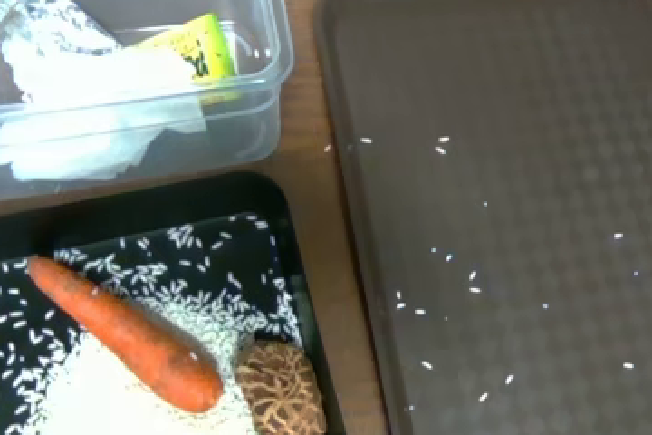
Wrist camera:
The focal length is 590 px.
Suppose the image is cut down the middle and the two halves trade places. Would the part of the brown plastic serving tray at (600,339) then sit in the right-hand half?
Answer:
no
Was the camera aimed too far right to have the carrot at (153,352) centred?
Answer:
yes
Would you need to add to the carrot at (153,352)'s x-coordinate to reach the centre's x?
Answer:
yes
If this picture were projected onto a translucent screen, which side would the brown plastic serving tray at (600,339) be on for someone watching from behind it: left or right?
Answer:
left
